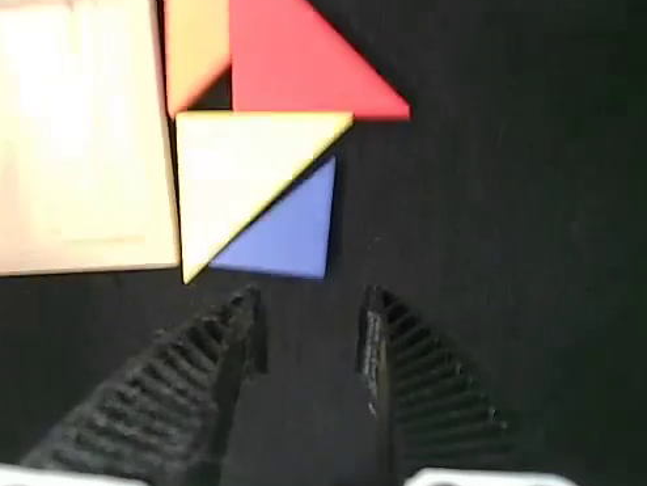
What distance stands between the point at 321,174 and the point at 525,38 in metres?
0.092

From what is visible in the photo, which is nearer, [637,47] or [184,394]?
[184,394]

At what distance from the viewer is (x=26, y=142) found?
242mm

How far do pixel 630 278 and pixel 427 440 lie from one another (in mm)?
191

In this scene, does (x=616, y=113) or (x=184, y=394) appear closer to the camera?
(x=184, y=394)

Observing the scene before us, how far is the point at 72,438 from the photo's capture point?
0.280 ft

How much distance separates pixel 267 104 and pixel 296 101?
0.038 ft

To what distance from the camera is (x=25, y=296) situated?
261mm

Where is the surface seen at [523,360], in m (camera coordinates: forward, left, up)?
(0.257, -0.084, -0.049)

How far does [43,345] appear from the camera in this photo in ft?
0.874

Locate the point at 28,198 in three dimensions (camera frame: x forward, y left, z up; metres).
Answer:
(0.248, 0.125, 0.019)

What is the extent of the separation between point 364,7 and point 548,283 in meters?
0.133

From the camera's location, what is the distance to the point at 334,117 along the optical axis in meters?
0.231

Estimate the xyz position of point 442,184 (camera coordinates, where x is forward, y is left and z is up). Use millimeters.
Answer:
(239, -47, 24)

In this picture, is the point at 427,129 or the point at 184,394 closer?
the point at 184,394

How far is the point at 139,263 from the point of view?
9.92 inches

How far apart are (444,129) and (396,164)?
2.3 cm

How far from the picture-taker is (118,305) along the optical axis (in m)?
0.258

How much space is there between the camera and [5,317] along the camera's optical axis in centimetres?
26.4

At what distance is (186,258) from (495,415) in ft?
0.582

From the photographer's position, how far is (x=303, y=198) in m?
0.239
